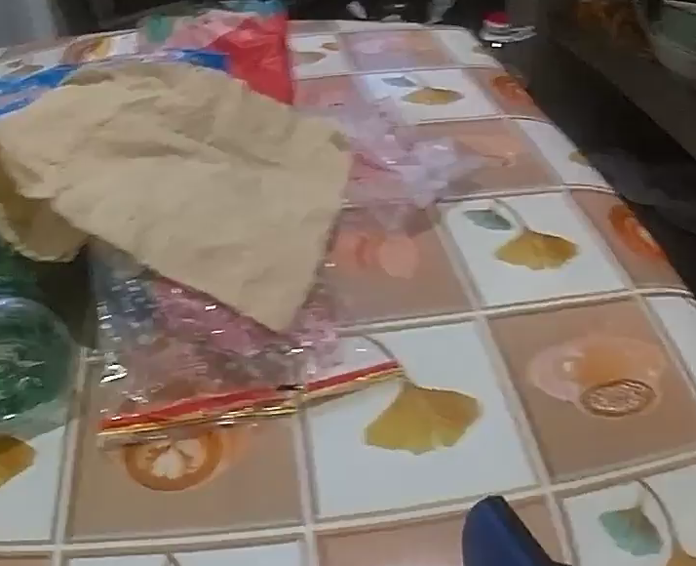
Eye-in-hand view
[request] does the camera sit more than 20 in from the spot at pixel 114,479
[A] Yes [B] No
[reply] B
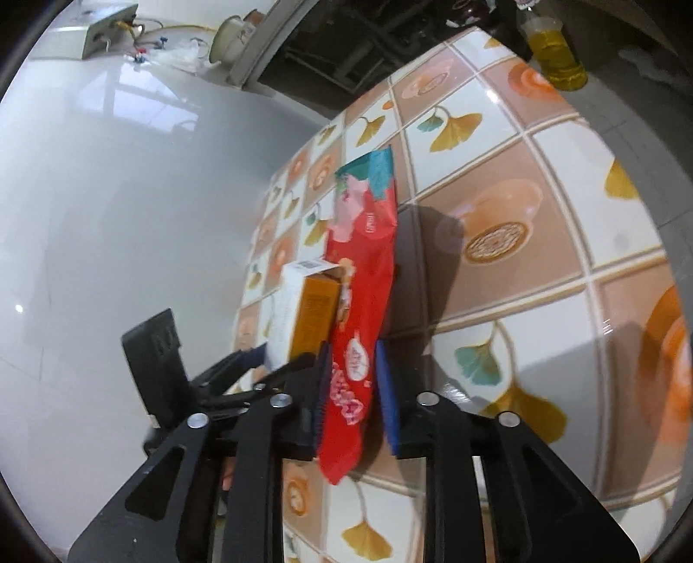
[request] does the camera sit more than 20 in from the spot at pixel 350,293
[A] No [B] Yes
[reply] A
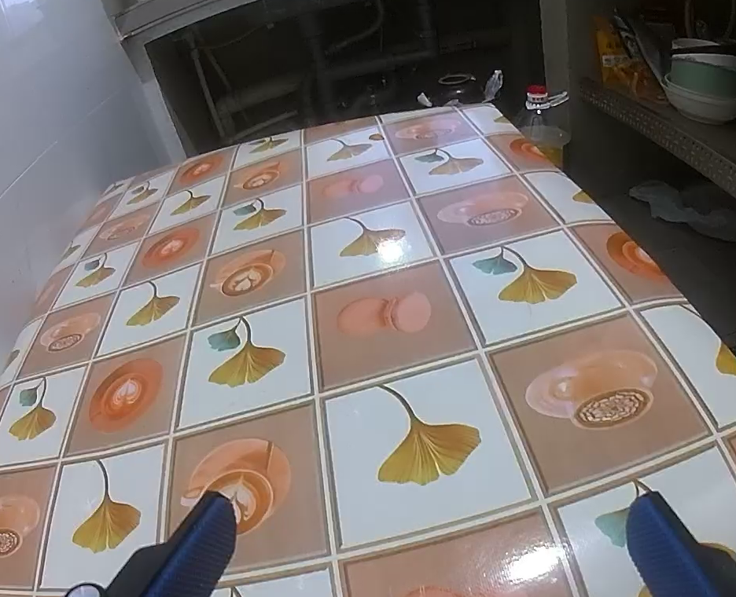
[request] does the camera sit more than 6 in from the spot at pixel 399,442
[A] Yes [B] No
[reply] A
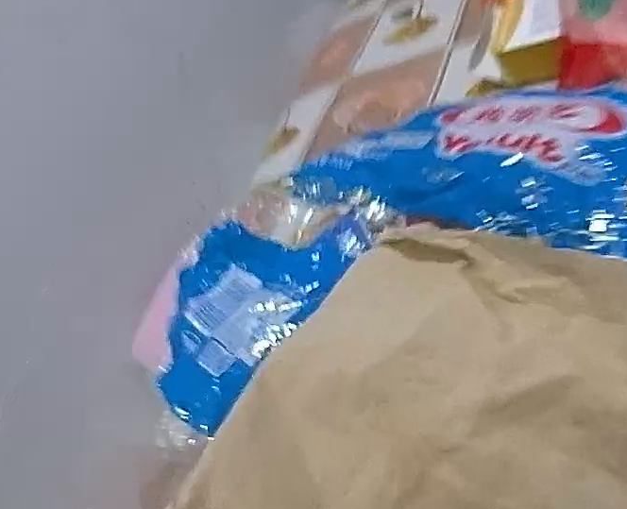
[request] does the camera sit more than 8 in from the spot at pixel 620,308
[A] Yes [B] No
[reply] B
